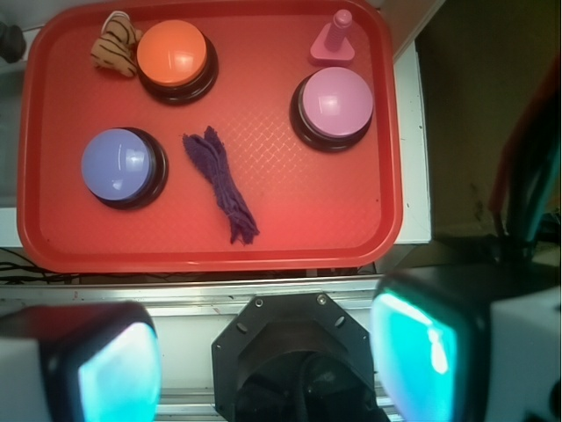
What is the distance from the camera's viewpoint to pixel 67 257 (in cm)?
28.0

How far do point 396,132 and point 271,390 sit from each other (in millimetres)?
261

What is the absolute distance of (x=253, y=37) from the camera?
0.298 metres

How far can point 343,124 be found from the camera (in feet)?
0.889

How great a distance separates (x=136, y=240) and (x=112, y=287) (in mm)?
51

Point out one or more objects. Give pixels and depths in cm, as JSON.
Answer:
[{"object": "tiger toy", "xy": [116, 44], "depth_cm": 26.1}, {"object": "pink bolt", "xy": [335, 39], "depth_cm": 26.8}, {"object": "pink button", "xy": [333, 105], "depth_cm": 26.9}, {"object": "purple button", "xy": [124, 166], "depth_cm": 26.3}, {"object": "red tray", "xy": [386, 132], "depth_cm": 29.1}, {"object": "orange button", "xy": [176, 57], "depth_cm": 25.9}]

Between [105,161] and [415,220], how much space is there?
313 millimetres

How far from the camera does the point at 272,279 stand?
11.43 inches

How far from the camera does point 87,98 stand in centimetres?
28.9

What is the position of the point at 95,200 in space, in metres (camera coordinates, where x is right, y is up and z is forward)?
(-0.174, 0.015, 0.287)

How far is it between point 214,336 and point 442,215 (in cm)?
26.6

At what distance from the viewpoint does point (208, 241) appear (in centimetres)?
29.1

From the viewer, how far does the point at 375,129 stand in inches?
11.82

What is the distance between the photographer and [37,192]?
11.05 inches

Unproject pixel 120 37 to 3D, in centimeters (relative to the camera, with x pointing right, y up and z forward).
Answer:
(-13.9, 16.9, 26.1)
